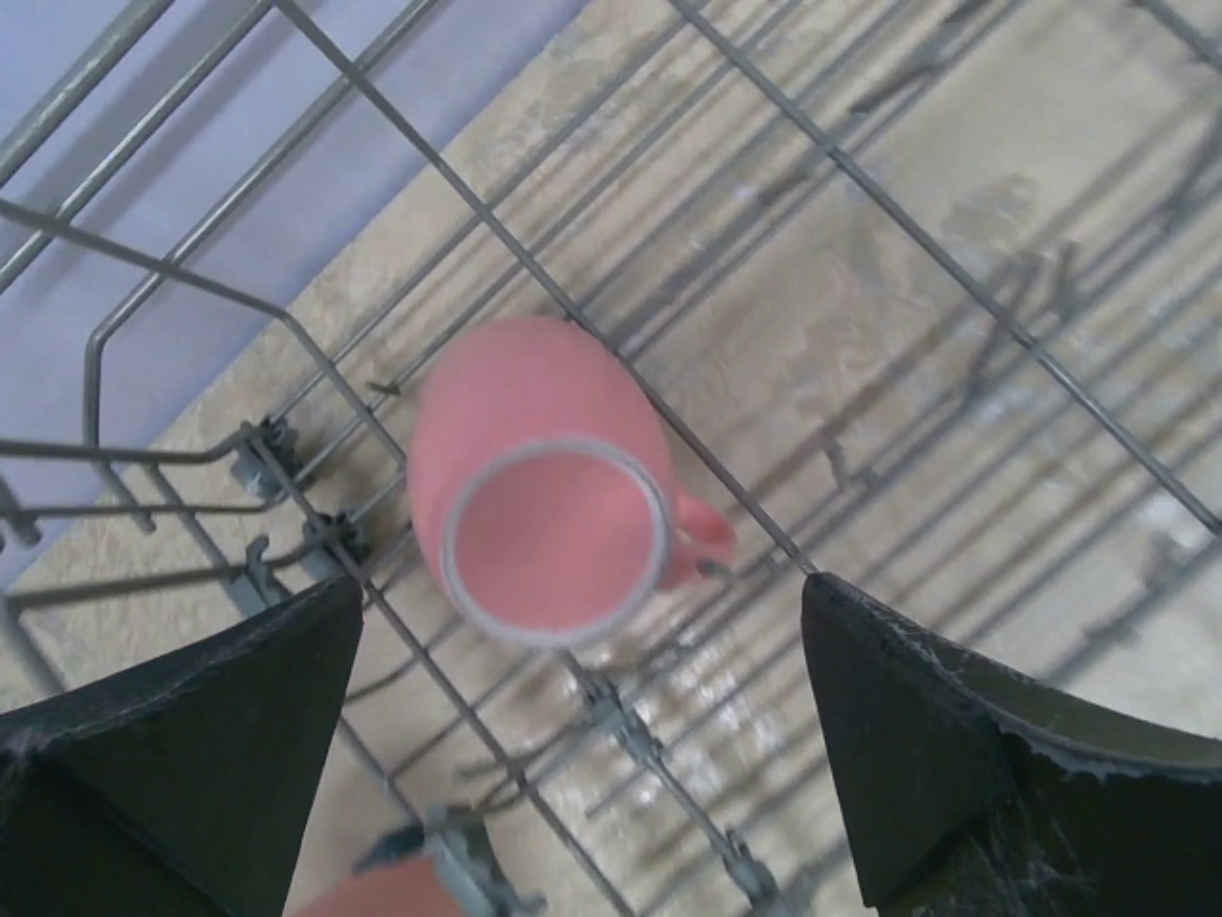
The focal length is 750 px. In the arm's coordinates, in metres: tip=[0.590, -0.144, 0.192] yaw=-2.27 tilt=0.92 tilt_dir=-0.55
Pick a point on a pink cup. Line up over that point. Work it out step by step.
Pink cup: pixel (554, 516)
Going straight down, the gripper lands at: (615, 576)
Error right in the image ~ -0.013 m
Error up in the image ~ 0.014 m
Image right, in the arm's axes = (cos(yaw), sin(yaw)) = (cos(-2.27), sin(-2.27)) = (-0.644, -0.765)
Image up, in the arm's axes = (-sin(yaw), cos(yaw)) = (0.765, -0.644)
Move = error right * image right + error up * image up = -0.013 * (-0.644, -0.765) + 0.014 * (0.765, -0.644) = (0.019, 0.001) m
New position = tip + move = (0.590, -0.144) + (0.019, 0.001) = (0.609, -0.143) m
Length of the move = sqrt(0.019**2 + 0.001**2) = 0.019 m
Lined up to begin with (within 0.02 m)? 0.019 < 0.02, so yes
